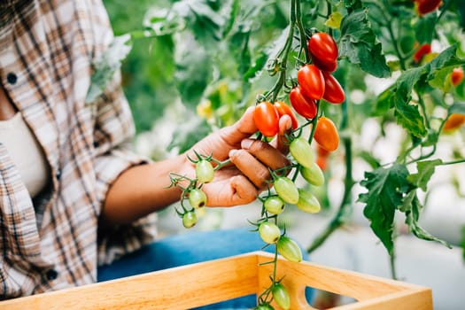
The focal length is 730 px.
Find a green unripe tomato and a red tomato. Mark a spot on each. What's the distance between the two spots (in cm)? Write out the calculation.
Green unripe tomato: pixel (301, 151), depth ≈ 77.3 cm
Red tomato: pixel (323, 48), depth ≈ 77.6 cm
Gap across the image ≈ 11.2 cm
Depth gap = 77.6 − 77.3 = 0.3 cm
Total distance = √(gap across the image² + depth gap²) = √(11.2² + 0.3²) = 11.2 cm
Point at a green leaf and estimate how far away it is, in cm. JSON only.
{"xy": [384, 199], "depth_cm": 85.7}
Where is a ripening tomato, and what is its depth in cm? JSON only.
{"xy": [326, 134], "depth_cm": 80.7}
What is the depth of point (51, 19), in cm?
114.3
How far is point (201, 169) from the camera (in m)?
0.805
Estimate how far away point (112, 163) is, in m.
1.160
